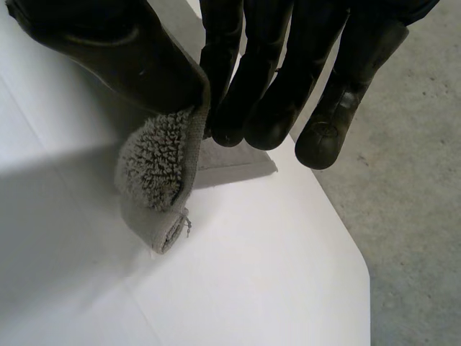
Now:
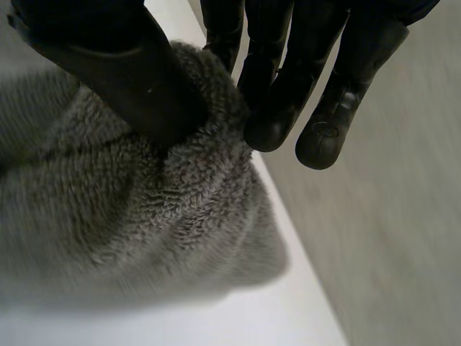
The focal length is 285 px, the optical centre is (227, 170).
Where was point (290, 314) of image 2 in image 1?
[281, 180]
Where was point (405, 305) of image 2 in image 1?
[383, 167]
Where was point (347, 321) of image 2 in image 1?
[335, 191]
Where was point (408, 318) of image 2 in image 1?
[387, 177]
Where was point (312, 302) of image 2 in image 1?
[301, 176]
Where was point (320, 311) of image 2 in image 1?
[309, 184]
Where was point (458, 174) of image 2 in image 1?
[430, 32]
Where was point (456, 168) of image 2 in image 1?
[428, 26]
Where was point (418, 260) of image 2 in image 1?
[393, 124]
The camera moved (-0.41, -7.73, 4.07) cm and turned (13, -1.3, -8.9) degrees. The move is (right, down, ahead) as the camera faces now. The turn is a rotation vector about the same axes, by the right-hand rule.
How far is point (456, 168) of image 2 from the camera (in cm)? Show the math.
In image 1: (428, 26)
Lens distortion: small
With the camera's turn undone = (428, 26) rotated by (-13, 1.3, 8.9) degrees = (437, 128)
Shift in y = 128 − 168 = -40 px
Pixels from centre = 128 − 170 = -42 px
Depth = (focal length × move down − pixels from centre × move ahead) ÷ shift = (285 × (-7.73) − (-42) × 4.07) ÷ (-40) = (-2203.05 − (-170.94)) ÷ (-40) = -2032.11 ÷ (-40) = 50.8 cm
